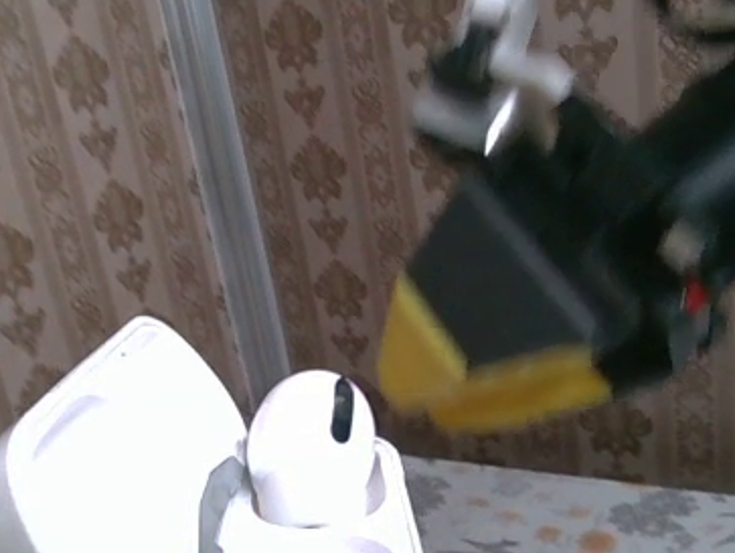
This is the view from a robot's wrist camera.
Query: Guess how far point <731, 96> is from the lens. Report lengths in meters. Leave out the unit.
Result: 0.235
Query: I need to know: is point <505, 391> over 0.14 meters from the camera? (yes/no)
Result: yes
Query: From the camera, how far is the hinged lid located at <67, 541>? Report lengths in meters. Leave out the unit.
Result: 0.050
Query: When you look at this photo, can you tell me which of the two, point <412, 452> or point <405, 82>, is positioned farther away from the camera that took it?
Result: point <412, 452>
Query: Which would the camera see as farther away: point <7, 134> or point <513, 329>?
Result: point <7, 134>
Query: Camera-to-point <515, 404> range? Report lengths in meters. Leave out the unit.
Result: 0.281
